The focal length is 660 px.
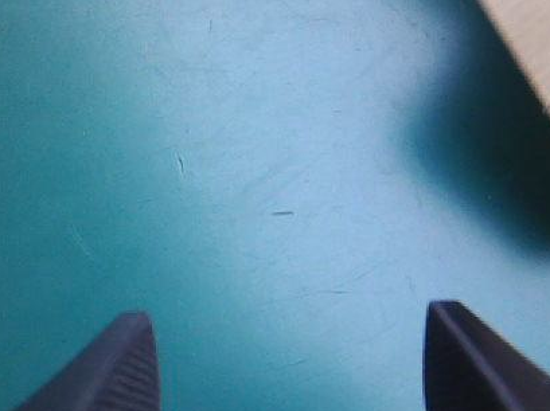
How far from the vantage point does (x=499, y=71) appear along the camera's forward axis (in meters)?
0.301

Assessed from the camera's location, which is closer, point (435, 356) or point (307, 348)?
point (435, 356)

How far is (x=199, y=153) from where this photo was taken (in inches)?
11.53

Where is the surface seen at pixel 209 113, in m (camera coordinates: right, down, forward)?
(-0.030, -0.042, 0.298)

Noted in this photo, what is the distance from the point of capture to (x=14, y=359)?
27.1cm

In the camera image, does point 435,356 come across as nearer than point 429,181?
Yes

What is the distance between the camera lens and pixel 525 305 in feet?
0.898

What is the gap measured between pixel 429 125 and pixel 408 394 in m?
0.115

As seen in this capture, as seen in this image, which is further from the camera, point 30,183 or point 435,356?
point 30,183

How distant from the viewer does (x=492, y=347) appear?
98mm

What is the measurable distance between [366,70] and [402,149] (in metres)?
0.041

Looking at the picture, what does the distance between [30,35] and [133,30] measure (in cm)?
4.8

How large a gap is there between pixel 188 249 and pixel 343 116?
90mm

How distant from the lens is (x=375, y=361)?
269mm

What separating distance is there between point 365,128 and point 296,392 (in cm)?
11.7

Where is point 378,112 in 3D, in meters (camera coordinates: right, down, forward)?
(0.047, -0.042, 0.297)

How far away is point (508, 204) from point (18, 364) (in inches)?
8.37

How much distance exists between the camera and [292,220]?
0.284 metres

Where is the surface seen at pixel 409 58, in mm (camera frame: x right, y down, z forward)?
(62, -68, 303)

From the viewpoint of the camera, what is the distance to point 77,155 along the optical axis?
0.962ft

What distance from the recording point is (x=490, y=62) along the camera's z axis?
0.991 ft
